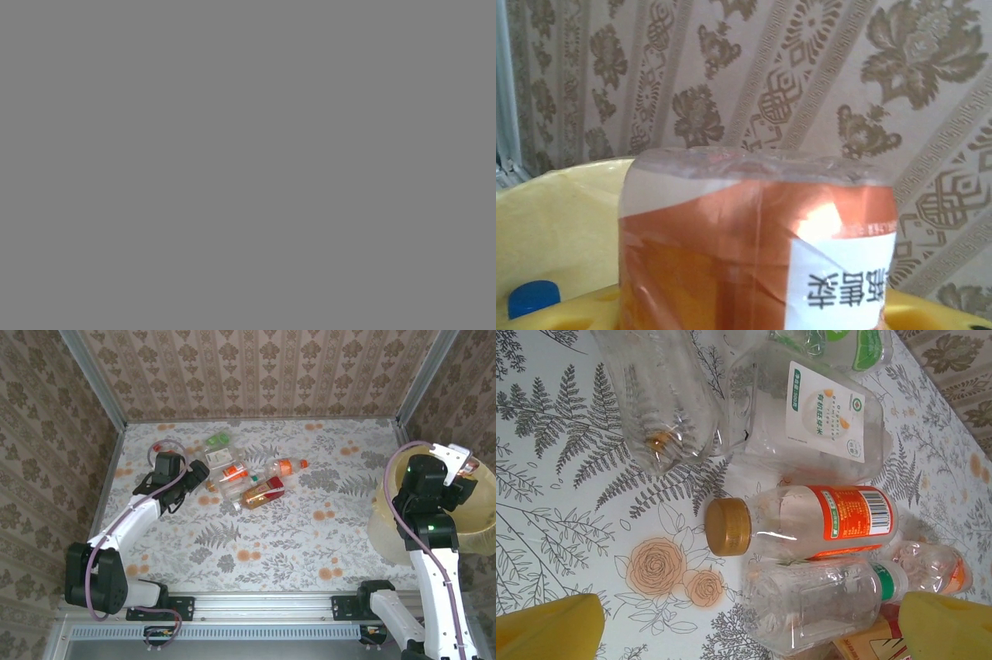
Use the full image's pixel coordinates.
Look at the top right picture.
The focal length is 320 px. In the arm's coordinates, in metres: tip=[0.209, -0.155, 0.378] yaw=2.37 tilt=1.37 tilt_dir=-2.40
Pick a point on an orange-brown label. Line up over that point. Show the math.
Orange-brown label: pixel (753, 261)
Where the gripper would land: (734, 292)
Offset right in the picture ≈ -0.009 m (measured parallel to the ground, though from here the point appears right of the landing spot)
Offset up in the picture ≈ -0.020 m (measured parallel to the ground, though from here the point appears above the landing spot)
Picture right, in the arm's axes = (cos(yaw), sin(yaw)) = (cos(2.37), sin(2.37)) = (-0.717, 0.697)
Picture up, in the arm's axes = (-sin(yaw), cos(yaw)) = (-0.697, -0.717)
Move = offset right × picture right + offset up × picture up = -0.009 × (-0.717, 0.697) + (-0.020) × (-0.697, -0.717) = (0.020, 0.008) m
Target = tip + move = (0.209, -0.155) + (0.020, 0.008) = (0.229, -0.147) m
Distance to move = √(0.020² + 0.008²) = 0.022 m
Lined up to begin with (within 0.02 m)? 0.022 ≥ 0.02, so no
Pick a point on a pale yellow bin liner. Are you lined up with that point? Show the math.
Pale yellow bin liner: pixel (546, 220)
Where the gripper would land: (734, 292)
Offset right in the picture ≈ -0.097 m
Offset up in the picture ≈ 0.094 m
Picture right, in the arm's axes = (cos(yaw), sin(yaw)) = (cos(2.37), sin(2.37)) = (-0.717, 0.697)
Picture up, in the arm's axes = (-sin(yaw), cos(yaw)) = (-0.697, -0.717)
Move = offset right × picture right + offset up × picture up = -0.097 × (-0.717, 0.697) + 0.094 × (-0.697, -0.717) = (0.004, -0.135) m
Target = tip + move = (0.209, -0.155) + (0.004, -0.135) = (0.213, -0.290) m
Distance to move = √(0.004² + (-0.135)²) = 0.135 m
Lined up (within 0.02 m)? 0.135 ≥ 0.02, so no
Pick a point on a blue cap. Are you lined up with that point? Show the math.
Blue cap: pixel (533, 297)
Where the gripper would land: (734, 292)
Offset right in the picture ≈ -0.096 m
Offset up in the picture ≈ 0.064 m
Picture right, in the arm's axes = (cos(yaw), sin(yaw)) = (cos(2.37), sin(2.37)) = (-0.717, 0.697)
Picture up, in the arm's axes = (-sin(yaw), cos(yaw)) = (-0.697, -0.717)
Move = offset right × picture right + offset up × picture up = -0.096 × (-0.717, 0.697) + 0.064 × (-0.697, -0.717) = (0.024, -0.113) m
Target = tip + move = (0.209, -0.155) + (0.024, -0.113) = (0.233, -0.268) m
Distance to move = √(0.024² + (-0.113)²) = 0.116 m
Lined up (within 0.02 m)? 0.116 ≥ 0.02, so no
